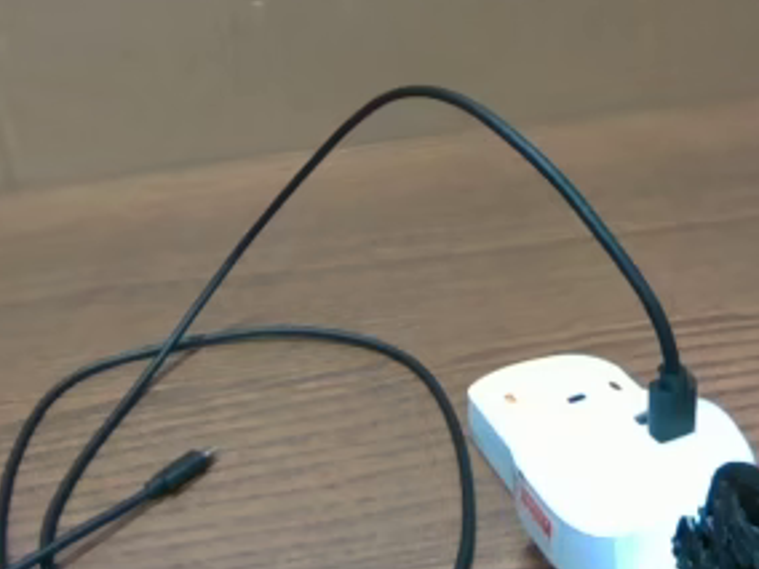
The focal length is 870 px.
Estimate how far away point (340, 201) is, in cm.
55.2
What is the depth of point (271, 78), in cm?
61.4
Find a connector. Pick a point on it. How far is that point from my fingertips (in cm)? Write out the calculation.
Where the fingertips would meet: pixel (281, 504), depth: about 9.5 cm
Connector: pixel (674, 386), depth: about 25.6 cm
Forward = object depth - fingertip depth = 25.6 - 9.5 = 16.1 cm
Right of the fingertips: about 11.6 cm
Down from the fingertips: about 2.5 cm
Total distance = sqrt(forward^2 + right^2 + down^2) = sqrt(16.1^2 + 11.6^2 + 2.5^2) = 20.0 cm
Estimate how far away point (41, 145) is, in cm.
62.9
